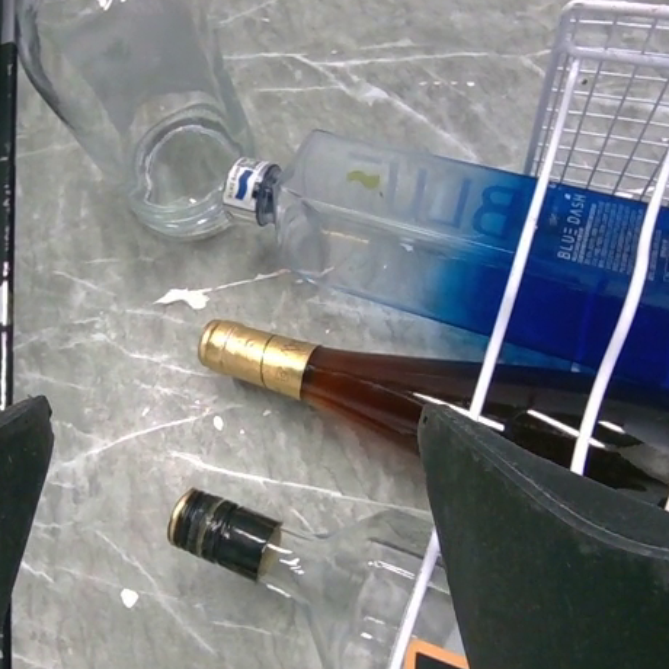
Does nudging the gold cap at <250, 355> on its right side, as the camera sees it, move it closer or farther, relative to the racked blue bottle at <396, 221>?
farther

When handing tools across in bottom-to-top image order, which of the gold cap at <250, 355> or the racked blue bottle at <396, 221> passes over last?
the racked blue bottle

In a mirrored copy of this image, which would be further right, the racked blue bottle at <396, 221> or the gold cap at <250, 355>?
the gold cap

